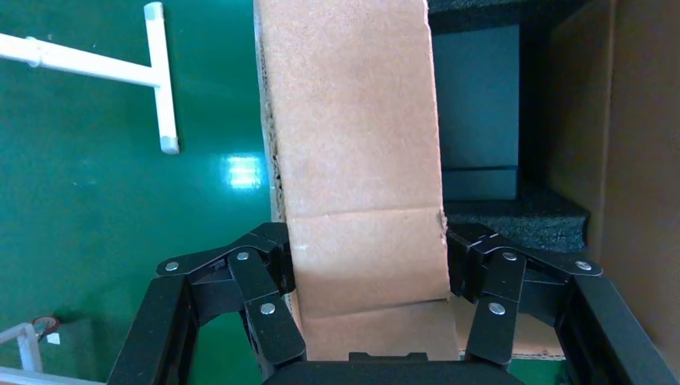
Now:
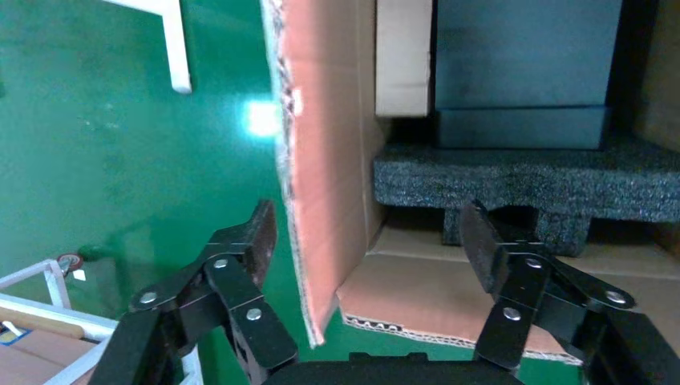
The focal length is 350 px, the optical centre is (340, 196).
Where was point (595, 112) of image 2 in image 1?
[511, 172]
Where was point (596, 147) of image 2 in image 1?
[514, 198]
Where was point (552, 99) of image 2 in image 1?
[478, 162]
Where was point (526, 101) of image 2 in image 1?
[459, 163]
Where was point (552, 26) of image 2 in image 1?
[472, 109]
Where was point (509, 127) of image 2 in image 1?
[448, 184]
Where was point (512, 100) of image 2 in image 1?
[448, 163]
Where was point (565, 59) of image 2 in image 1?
[485, 133]
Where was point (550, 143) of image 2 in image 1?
[480, 196]
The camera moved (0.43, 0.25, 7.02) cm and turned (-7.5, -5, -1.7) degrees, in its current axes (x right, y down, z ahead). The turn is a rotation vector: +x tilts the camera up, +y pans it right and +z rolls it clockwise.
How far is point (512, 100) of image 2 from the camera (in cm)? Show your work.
Match in image 1: (448, 163)
Lens distortion: small
Corrected for the turn = (448, 163) rotated by (7.5, 5, 1.7) degrees = (487, 118)
Parallax in x = 487 - 512 = -25 px
Pixels from centre = 487 - 340 = 147 px
Depth = (focal length × move right - pixels from centre × move ahead) / parallax = (350 × 0.43 - 147 × 7.02) / (-25) = (150.5 - 1031.94) / (-25) = -881.44 / (-25) = 35.3 cm
